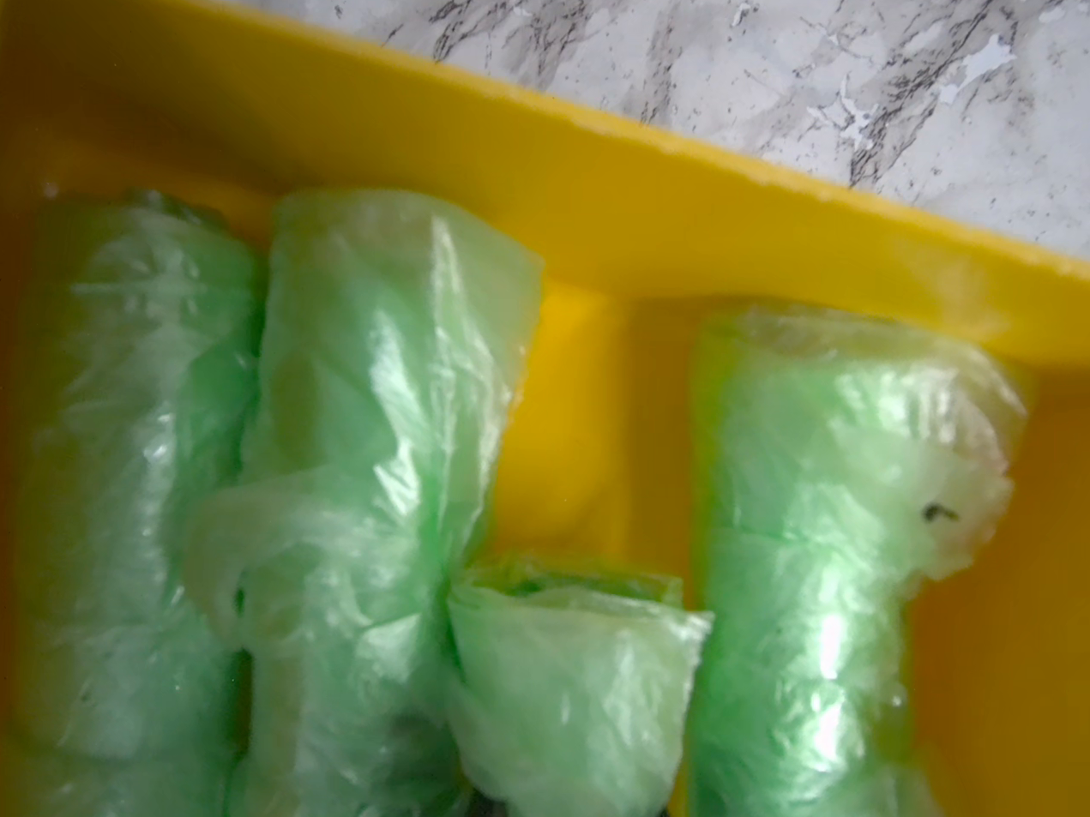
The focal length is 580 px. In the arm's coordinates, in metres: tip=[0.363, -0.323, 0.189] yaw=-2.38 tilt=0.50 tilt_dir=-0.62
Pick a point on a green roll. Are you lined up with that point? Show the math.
Green roll: pixel (600, 747)
Where the gripper would land: (555, 790)
Gap right in the image ≈ 0.008 m
Gap up in the image ≈ 0.017 m
Image right, in the arm's axes = (cos(yaw), sin(yaw)) = (cos(-2.38), sin(-2.38)) = (-0.724, -0.690)
Image up, in the arm's axes = (-sin(yaw), cos(yaw)) = (0.690, -0.724)
Move = gap right × image right + gap up × image up = 0.008 × (-0.724, -0.690) + 0.017 × (0.690, -0.724) = (0.006, -0.018) m
Target = tip + move = (0.363, -0.323) + (0.006, -0.018) = (0.369, -0.341) m
Distance to move = √(0.006² + (-0.018)²) = 0.019 m
Lined up (within 0.02 m)? 0.019 < 0.02, so yes
